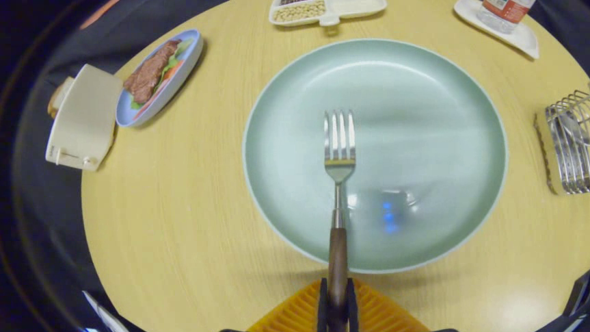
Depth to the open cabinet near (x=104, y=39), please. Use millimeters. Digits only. Not visible
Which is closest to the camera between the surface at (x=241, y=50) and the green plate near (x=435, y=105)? green plate near (x=435, y=105)
